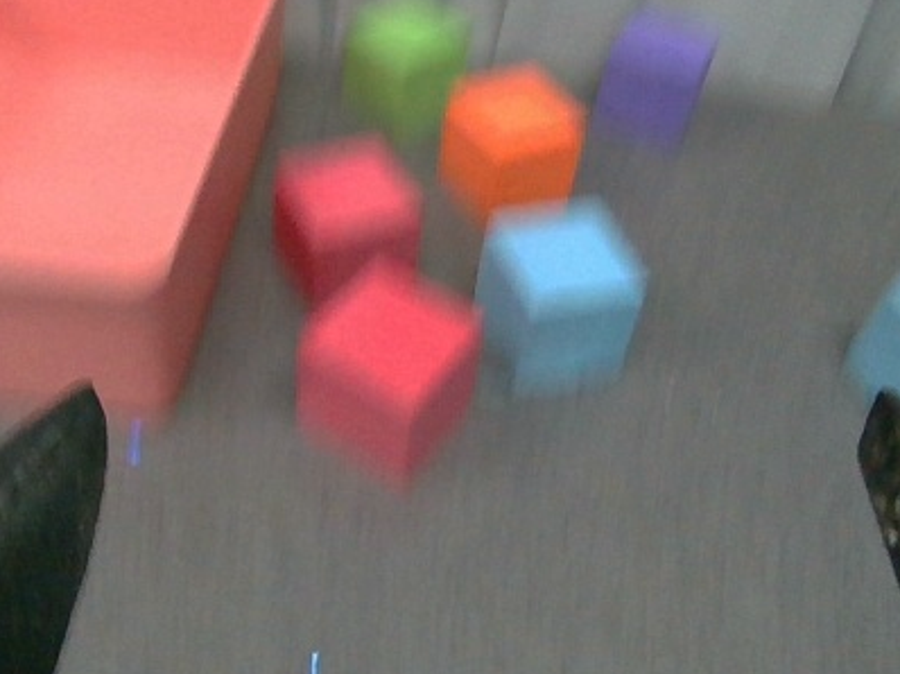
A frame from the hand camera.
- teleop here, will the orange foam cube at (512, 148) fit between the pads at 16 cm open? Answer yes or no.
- yes
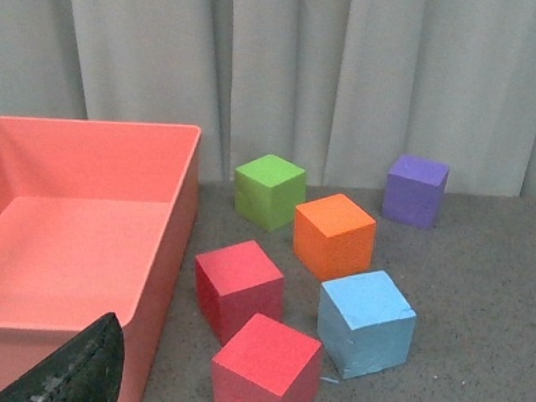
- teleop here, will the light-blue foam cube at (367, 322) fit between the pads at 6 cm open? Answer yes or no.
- no
